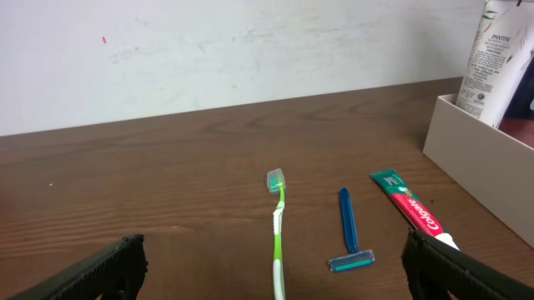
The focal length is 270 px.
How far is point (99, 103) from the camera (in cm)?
57.2
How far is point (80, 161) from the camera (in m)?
0.470
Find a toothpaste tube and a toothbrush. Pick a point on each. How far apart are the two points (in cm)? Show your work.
Toothpaste tube: at (386, 178), depth ≈ 35.1 cm
Toothbrush: at (275, 176), depth ≈ 37.3 cm
Offset in the image plane ≈ 14.3 cm
Depth offset = 37.3 - 35.1 = 2.2 cm
Total distance = √(offset in the image plane² + depth offset²) = √(14.3² + 2.2²) = 14.5 cm
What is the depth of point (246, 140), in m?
0.485
